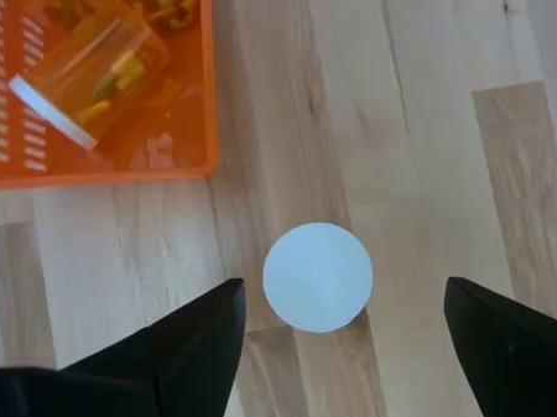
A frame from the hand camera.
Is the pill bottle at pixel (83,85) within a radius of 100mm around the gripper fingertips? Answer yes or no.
no
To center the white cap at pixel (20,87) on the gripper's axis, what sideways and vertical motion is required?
left 147mm, up 53mm
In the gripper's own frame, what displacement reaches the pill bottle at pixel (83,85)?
left 128mm, up 54mm, forward 118mm
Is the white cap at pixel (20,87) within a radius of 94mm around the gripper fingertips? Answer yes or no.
no
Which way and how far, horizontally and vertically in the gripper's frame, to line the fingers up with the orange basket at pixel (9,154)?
left 160mm, up 22mm
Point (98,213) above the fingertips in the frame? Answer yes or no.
yes
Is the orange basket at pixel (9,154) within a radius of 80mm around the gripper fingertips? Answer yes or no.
no
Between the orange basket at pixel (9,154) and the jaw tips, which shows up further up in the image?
the orange basket at pixel (9,154)
